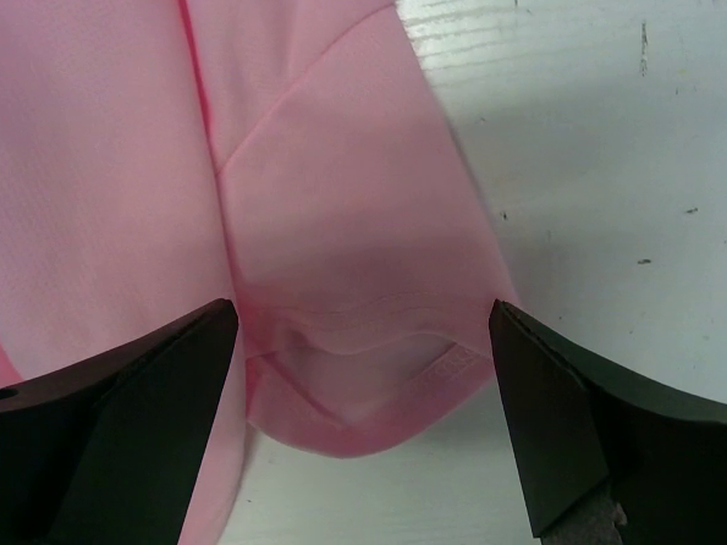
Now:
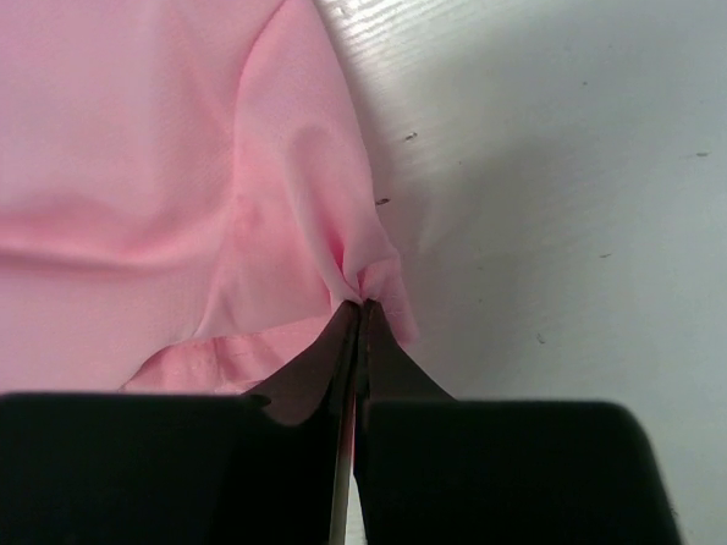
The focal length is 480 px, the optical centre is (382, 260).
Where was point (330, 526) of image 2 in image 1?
on the gripper
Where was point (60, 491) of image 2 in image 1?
on the gripper
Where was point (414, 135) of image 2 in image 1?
[697, 210]
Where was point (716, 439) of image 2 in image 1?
out of view
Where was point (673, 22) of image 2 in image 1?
out of view
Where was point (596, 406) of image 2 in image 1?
on the gripper
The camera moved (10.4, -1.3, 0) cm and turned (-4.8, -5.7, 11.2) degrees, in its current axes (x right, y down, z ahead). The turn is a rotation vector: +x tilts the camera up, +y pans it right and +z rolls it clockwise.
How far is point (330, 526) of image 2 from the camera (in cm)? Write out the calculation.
In image 1: it moves with the camera, so can't triangulate
Depth ≈ 7.4 cm
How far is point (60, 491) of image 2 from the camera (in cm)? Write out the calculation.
In image 1: it moves with the camera, so can't triangulate
Depth ≈ 3.0 cm
